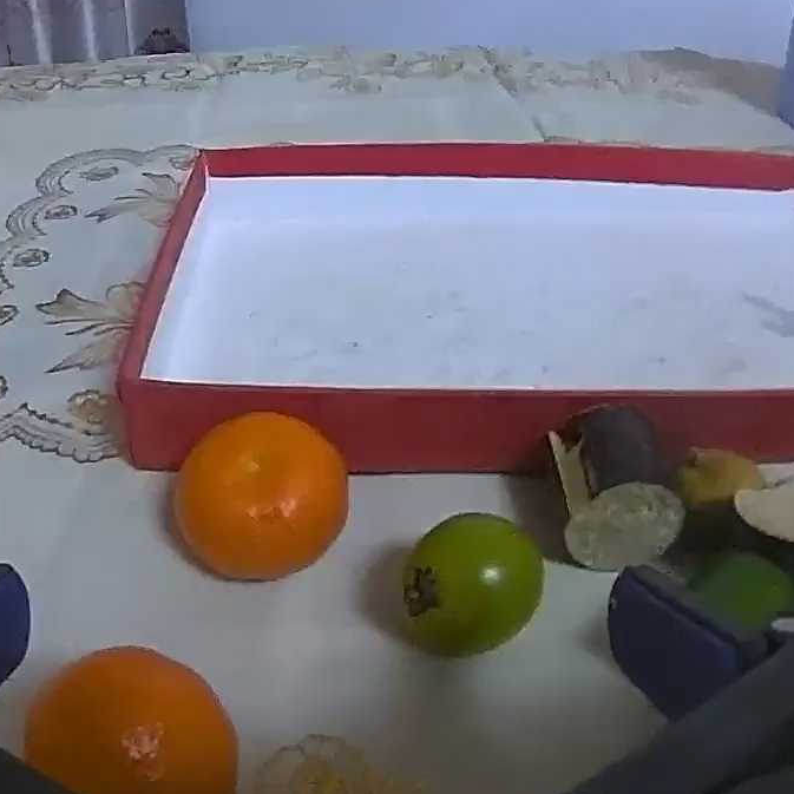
To grasp the green round fruit at pixel 473,571, what opening width is needed in mm? Format: JSON
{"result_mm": 33}
From this photo, how wide is the large orange at pixel 263,492 in mm? Format: JSON
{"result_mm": 45}
what depth is the green round fruit at pixel 473,571 at
(Unit: mm) Format: JSON
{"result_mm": 194}
